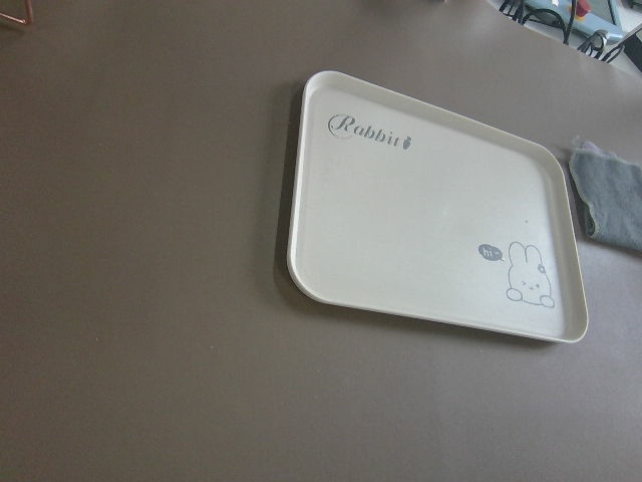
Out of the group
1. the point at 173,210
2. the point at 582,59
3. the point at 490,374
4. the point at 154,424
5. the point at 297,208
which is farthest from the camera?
the point at 582,59

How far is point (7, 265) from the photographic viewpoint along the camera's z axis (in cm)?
28.3

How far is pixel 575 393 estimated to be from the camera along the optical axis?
1.418 ft

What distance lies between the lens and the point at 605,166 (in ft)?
1.838

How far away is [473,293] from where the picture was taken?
42.1cm

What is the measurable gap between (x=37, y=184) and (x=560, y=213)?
0.486 meters

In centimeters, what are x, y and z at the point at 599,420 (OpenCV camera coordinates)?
(25.9, 16.4, 43.3)

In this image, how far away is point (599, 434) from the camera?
1.401ft

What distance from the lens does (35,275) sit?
0.287 m

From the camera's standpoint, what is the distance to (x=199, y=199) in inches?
13.64

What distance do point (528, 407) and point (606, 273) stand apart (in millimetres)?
199

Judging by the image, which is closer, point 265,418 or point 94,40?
point 265,418

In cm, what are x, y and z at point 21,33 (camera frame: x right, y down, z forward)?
(-21.6, -15.1, 33.4)

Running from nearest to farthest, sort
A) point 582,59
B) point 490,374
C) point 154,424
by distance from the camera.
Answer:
point 154,424, point 490,374, point 582,59

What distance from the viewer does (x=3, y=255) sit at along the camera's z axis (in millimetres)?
283

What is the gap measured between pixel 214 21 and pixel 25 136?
0.186m

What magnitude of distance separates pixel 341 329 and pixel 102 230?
18.4 cm

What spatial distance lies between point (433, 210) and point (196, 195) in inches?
8.52

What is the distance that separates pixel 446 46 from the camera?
20.70 inches

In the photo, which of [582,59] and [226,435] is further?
[582,59]

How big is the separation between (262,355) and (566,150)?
17.45 inches

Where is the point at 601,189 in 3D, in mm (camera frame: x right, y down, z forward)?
(326, -63, 542)

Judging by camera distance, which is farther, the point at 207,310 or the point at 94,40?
the point at 94,40
